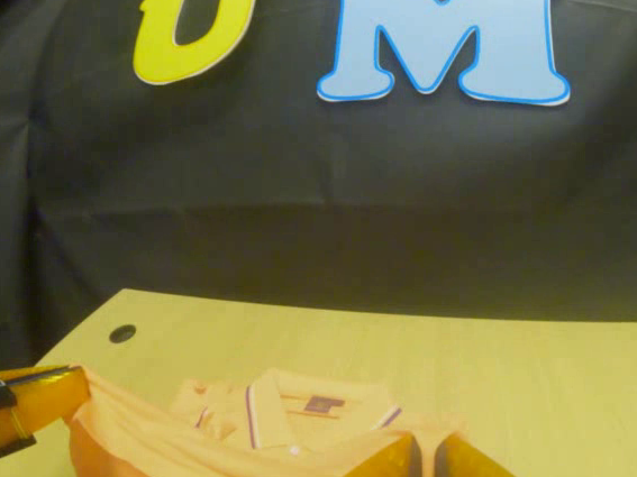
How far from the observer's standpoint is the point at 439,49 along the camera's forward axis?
1.349 ft

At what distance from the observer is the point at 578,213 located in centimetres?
40.5

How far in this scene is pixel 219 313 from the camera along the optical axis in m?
0.568

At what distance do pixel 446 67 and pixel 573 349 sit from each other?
47.6 centimetres

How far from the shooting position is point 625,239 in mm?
382

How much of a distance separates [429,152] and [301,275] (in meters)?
0.294

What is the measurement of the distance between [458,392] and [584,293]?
0.932 feet

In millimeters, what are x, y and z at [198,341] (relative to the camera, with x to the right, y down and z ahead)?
(-189, 163, 499)

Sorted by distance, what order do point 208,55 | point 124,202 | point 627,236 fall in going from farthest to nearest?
point 124,202 → point 208,55 → point 627,236

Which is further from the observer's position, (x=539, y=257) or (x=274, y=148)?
(x=274, y=148)

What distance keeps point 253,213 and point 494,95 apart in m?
0.410

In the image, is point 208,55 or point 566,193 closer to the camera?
point 566,193

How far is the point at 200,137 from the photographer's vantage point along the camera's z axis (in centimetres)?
57.1

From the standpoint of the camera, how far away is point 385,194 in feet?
1.640

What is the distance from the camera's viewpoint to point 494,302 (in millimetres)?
486

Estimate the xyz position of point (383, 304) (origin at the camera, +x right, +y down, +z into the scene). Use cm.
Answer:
(10.1, 11.8, 54.8)

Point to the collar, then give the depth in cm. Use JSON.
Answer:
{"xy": [289, 406], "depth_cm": 35.2}

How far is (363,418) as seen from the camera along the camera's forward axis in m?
0.330
